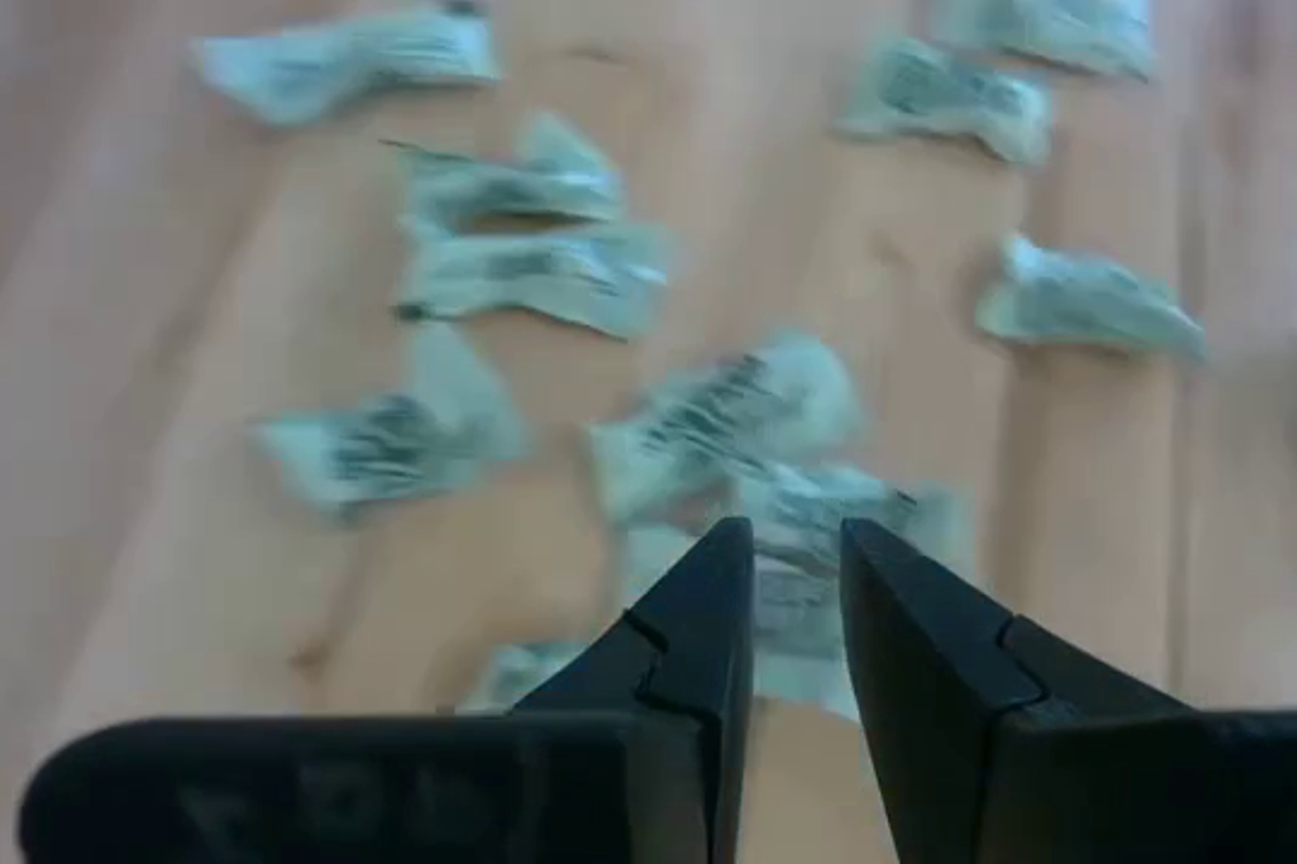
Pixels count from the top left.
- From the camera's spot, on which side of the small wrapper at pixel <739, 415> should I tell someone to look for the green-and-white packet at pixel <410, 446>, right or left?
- left
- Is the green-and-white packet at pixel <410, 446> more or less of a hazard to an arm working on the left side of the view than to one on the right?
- more
